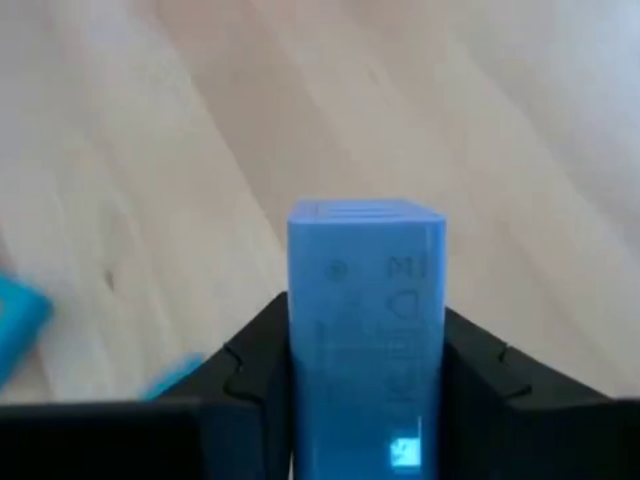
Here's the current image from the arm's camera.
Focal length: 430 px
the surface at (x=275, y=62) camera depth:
21.4 centimeters.
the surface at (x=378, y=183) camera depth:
19.3 centimeters.
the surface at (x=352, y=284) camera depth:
7.1 centimeters.
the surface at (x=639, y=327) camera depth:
18.0 centimeters.
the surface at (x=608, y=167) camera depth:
21.2 centimeters.
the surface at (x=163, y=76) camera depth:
20.2 centimeters.
